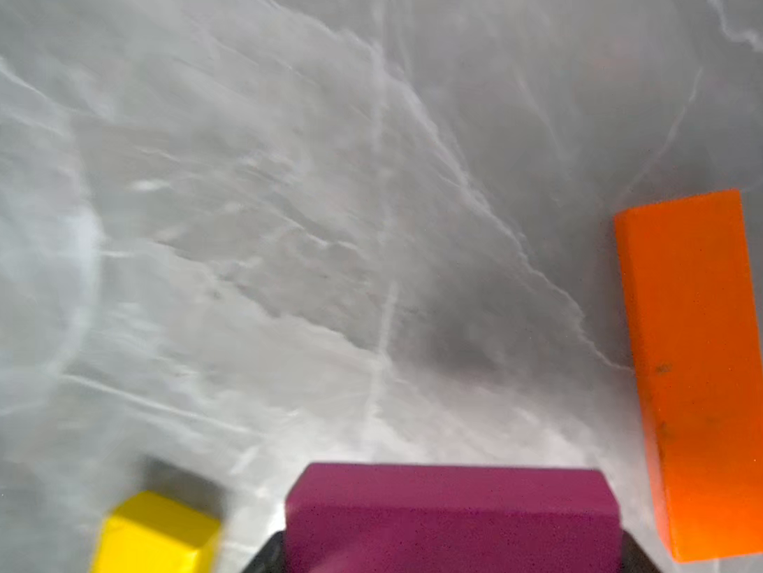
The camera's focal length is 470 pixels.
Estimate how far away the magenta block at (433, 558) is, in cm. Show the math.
Actual size: about 6.0 cm
Opposite edges: (286, 554), (619, 565)
Size in pixels = sqrt((619 - 286)^2 + (565 - 554)^2) = 333 px
Distance = focal length * actual size / size in pixels = 470 * 6.0 / 333 = 8.5 cm
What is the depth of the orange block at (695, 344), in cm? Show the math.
Actual size: about 8.8 cm
Opposite edges: (676, 201), (724, 556)
Size in pixels = sqrt((724 - 676)^2 + (556 - 201)^2) = 358 px
Distance = focal length * actual size / size in pixels = 470 * 8.8 / 358 = 11.6 cm
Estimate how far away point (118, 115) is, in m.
0.15
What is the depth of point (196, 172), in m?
0.14
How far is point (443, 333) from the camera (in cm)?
14.1
